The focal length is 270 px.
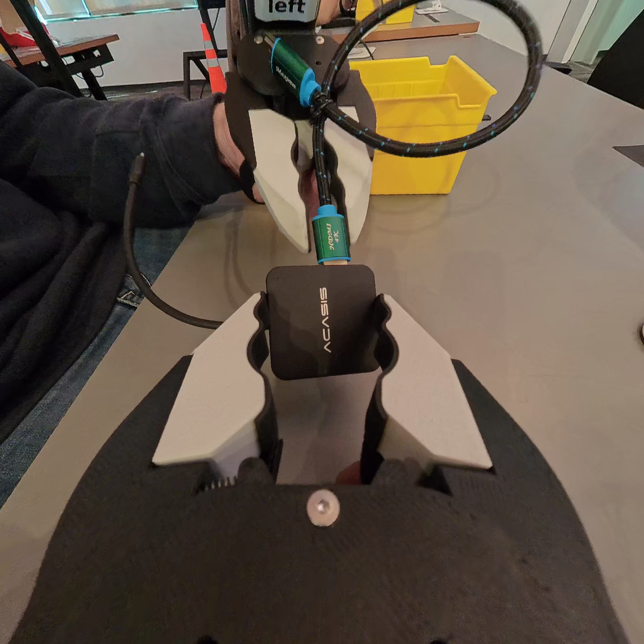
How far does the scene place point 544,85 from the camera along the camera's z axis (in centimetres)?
63.7

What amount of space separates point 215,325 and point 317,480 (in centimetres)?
11.9

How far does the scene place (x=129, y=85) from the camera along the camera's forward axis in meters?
3.859

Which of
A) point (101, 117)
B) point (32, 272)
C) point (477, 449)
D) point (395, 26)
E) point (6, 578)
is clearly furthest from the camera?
point (395, 26)

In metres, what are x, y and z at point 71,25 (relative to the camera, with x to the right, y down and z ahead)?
(-3.194, -3.775, 3.442)

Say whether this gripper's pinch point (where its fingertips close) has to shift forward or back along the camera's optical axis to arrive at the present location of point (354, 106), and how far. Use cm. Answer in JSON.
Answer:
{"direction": "forward", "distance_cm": 2.6}

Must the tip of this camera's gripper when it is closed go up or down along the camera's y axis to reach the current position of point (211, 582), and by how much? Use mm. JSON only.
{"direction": "down", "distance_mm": 54}

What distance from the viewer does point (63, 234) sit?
268 mm

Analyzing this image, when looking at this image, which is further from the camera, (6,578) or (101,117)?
(101,117)

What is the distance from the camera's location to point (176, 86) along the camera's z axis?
12.653 feet

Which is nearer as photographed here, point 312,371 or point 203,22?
point 312,371

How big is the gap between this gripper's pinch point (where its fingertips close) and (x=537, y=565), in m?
0.126

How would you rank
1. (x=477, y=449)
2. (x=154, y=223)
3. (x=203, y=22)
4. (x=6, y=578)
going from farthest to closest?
(x=203, y=22) > (x=154, y=223) > (x=6, y=578) > (x=477, y=449)

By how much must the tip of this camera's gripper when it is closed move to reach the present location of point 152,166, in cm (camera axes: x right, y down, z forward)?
(-17.1, -14.1, 11.9)

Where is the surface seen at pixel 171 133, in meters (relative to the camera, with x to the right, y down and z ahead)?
(-0.143, -0.179, 0.257)

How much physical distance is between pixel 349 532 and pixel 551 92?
36.42 inches

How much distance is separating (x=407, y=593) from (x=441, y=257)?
10.70 inches

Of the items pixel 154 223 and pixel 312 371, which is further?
pixel 154 223

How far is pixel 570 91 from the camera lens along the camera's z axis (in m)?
0.597

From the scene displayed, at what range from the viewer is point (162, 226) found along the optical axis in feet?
1.099

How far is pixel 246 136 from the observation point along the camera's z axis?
162 millimetres

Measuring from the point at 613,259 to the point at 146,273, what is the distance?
1.550 ft

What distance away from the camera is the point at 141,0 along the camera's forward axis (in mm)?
3336

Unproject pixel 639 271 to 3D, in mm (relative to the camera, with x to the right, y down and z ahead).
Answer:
(280, -44, 239)

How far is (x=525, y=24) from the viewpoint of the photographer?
12.8cm

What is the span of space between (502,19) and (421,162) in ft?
17.511

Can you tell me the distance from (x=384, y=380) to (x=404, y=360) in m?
0.012
